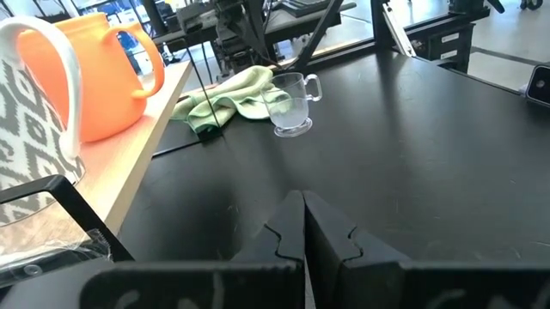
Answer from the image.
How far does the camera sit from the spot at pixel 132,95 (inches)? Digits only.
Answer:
9.6
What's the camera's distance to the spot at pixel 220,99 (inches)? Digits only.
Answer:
23.4
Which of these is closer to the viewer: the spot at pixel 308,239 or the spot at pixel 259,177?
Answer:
spot at pixel 308,239
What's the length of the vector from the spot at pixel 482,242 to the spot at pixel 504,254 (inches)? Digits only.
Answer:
0.6
